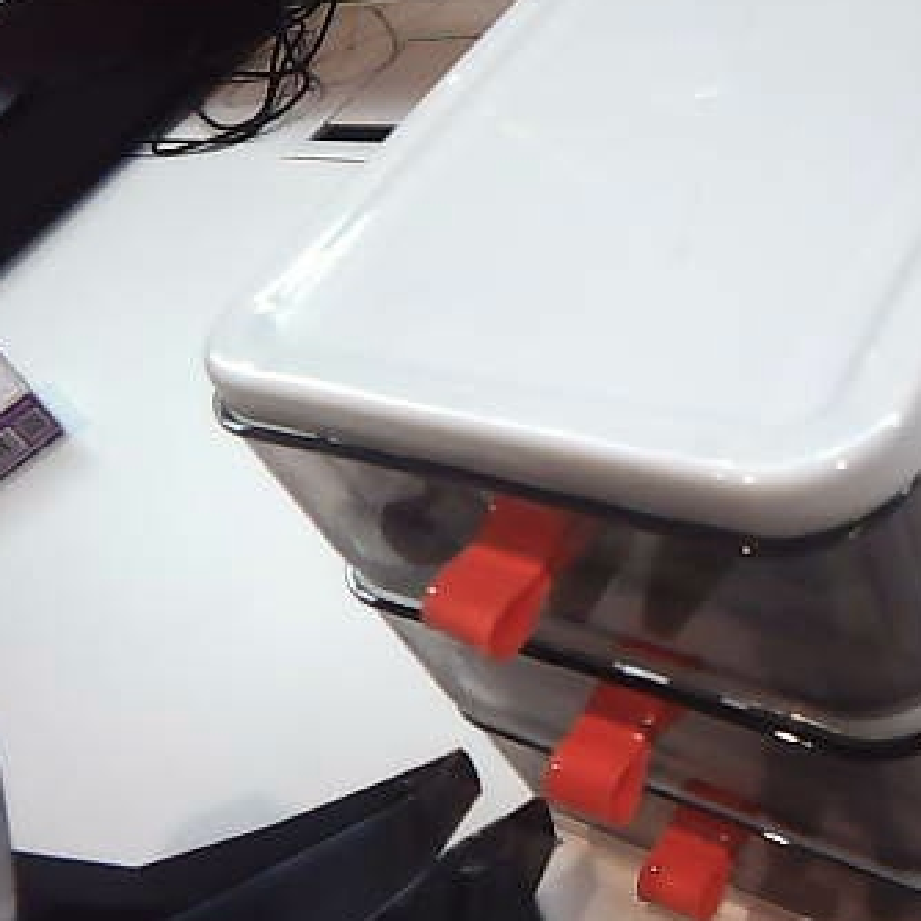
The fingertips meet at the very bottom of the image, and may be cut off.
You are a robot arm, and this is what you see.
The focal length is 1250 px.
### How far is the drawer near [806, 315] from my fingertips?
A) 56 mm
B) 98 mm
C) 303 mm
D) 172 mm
B

